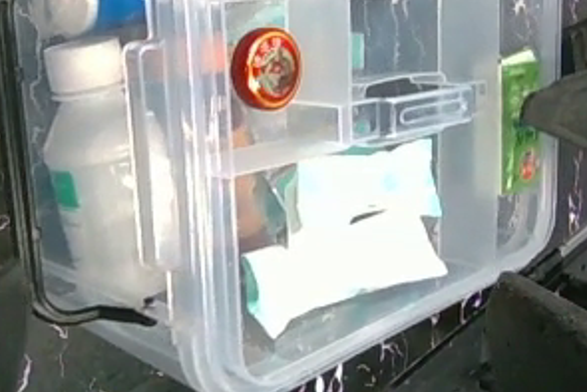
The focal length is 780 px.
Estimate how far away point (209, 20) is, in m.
0.203
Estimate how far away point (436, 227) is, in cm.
32.1
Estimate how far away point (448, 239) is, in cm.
32.8
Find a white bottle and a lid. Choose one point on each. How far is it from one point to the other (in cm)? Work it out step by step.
White bottle: at (88, 140), depth ≈ 22.3 cm
Lid: at (84, 64), depth ≈ 21.8 cm
Difference in the image plane ≈ 2.1 cm
Depth difference = 22.3 − 21.8 = 0.5 cm
Distance = √(difference in the image plane² + depth difference²) = √(2.1² + 0.5²) = 2.2 cm
